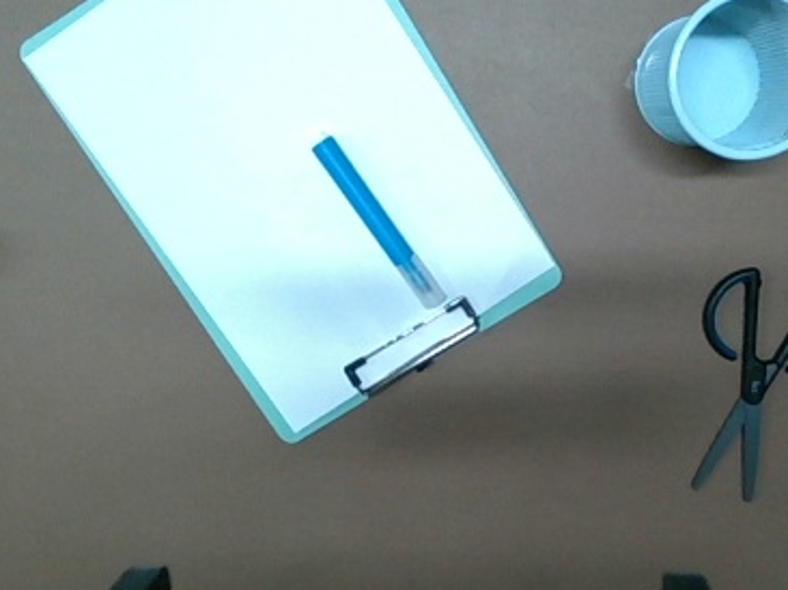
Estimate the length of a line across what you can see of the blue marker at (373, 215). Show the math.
Actual size: about 12.9 cm
Opposite edges: (321, 141), (437, 304)
Apparent size = sqrt((437 - 321)^2 + (304 - 141)^2) = 200 px
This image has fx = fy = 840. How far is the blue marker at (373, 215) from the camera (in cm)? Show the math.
Distance from the camera = focal length * actual size / apparent size = 840 * 12.9 / 200 = 54.2 cm
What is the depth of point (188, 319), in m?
0.556
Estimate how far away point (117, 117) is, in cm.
53.1
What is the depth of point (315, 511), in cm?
58.1
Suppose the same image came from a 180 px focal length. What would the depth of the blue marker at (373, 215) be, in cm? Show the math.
Distance from the camera = focal length * actual size / apparent size = 180 * 12.9 / 200 = 11.6 cm
